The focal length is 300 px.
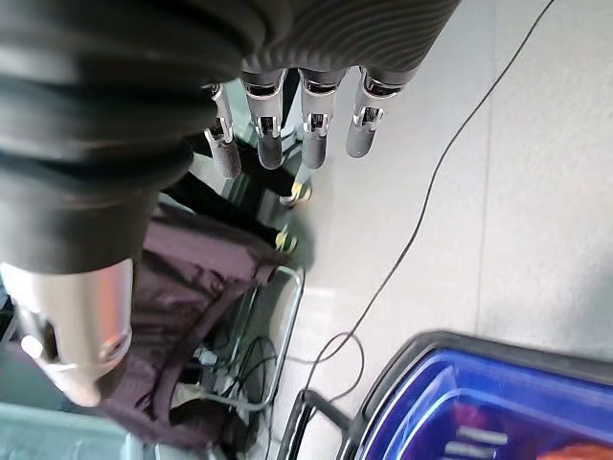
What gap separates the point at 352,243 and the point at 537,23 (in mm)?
665

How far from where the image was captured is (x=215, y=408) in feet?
3.318

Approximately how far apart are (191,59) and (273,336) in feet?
3.775

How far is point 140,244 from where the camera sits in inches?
2.65

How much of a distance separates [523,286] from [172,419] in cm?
96.1

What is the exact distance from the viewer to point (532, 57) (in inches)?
25.49

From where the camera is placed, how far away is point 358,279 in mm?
870

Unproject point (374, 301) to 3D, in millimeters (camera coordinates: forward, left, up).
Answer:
(796, -220, -149)

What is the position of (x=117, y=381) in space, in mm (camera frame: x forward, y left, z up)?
(86, 49, -39)

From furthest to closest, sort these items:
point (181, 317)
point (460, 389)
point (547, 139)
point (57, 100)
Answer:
point (181, 317)
point (547, 139)
point (460, 389)
point (57, 100)

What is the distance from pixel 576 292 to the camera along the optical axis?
0.463 m

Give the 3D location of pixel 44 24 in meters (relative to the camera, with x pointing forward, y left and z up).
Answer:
(0.036, 0.029, 0.026)

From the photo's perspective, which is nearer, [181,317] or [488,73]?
[488,73]

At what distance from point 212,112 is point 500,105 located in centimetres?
83.1

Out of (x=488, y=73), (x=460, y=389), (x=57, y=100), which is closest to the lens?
(x=57, y=100)

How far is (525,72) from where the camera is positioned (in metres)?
0.648

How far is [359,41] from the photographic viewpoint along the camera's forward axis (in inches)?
2.89

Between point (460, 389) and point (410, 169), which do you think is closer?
point (460, 389)

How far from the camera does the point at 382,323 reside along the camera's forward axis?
0.752 m

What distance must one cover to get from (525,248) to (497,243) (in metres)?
0.048

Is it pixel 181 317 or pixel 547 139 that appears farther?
pixel 181 317

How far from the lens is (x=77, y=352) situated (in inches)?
2.70

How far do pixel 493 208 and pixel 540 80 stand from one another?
0.926 feet
